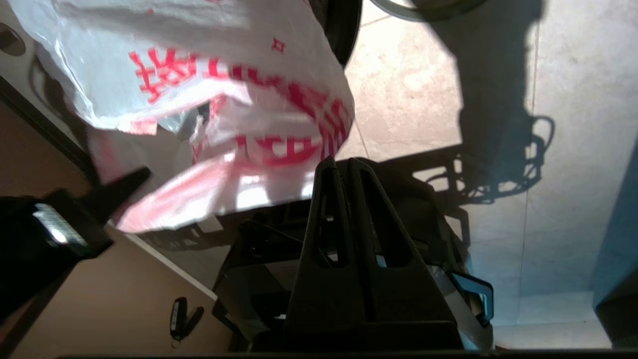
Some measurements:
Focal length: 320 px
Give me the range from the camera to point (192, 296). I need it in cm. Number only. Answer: 110.2
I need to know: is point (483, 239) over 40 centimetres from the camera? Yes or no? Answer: yes
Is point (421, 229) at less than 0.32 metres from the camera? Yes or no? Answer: no
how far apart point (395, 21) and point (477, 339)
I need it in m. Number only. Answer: 0.612
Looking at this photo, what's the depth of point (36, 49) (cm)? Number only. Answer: 57.3
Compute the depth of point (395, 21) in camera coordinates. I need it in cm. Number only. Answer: 48.5
